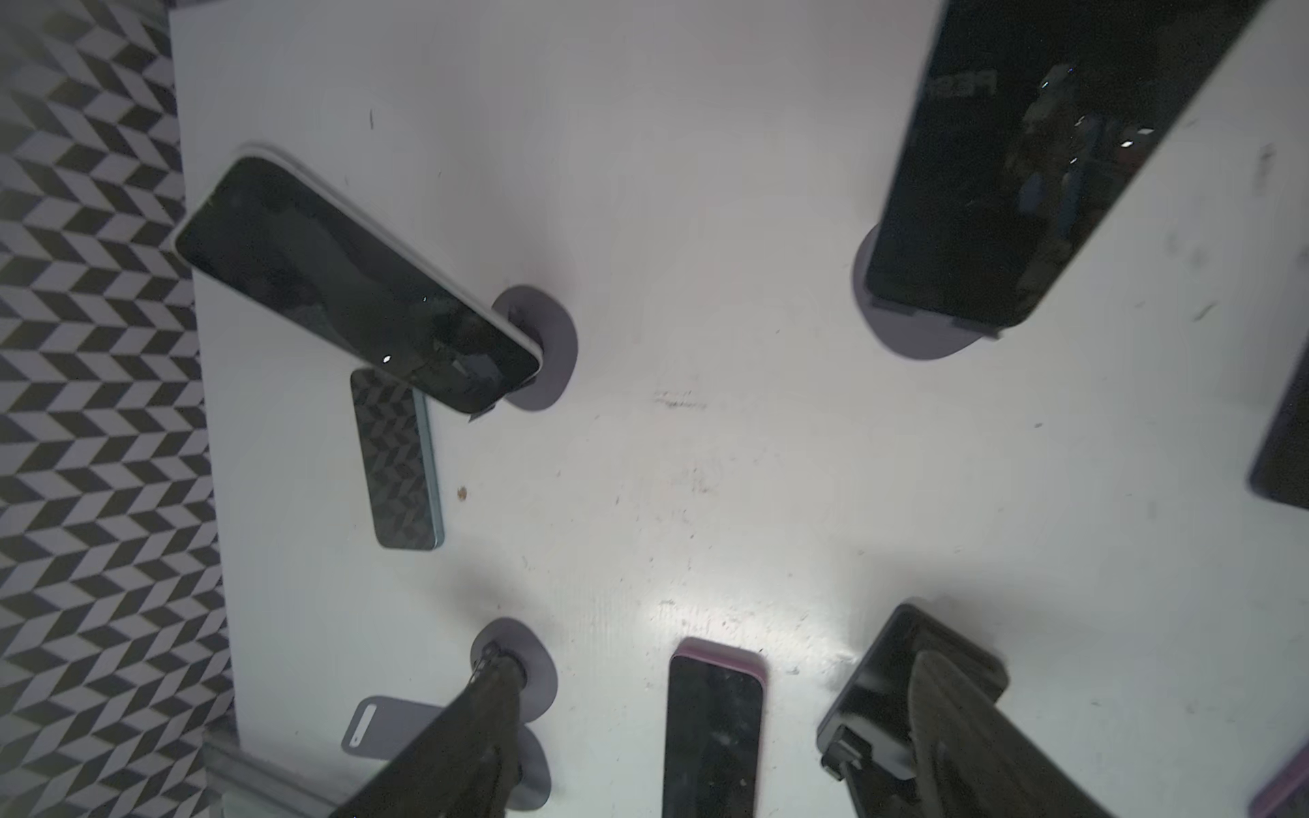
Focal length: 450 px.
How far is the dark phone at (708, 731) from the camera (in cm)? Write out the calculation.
Actual size ≈ 7.0 cm
Edges: (666, 729), (759, 734)
Apparent size = √((759 - 666)² + (734 - 729)²) = 93 px
Distance from the camera = focal length × actual size / apparent size = 450 × 7.0 / 93 = 33.9 cm
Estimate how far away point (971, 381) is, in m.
0.258
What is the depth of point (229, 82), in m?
0.394
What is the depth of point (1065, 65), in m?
0.126
